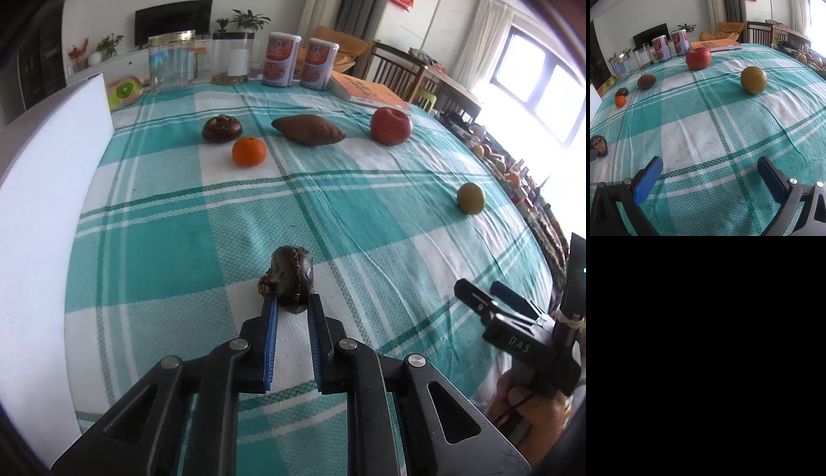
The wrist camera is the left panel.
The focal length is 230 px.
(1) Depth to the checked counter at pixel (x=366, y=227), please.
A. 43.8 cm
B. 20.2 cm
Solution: B
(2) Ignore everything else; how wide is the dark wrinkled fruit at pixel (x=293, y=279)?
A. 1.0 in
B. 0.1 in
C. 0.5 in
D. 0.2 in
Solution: A
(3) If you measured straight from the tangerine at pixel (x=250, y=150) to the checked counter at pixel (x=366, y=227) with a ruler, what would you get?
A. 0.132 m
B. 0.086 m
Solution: A
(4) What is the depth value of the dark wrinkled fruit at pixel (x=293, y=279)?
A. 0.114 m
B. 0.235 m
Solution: A
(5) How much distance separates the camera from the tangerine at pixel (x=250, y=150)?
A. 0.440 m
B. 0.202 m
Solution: B
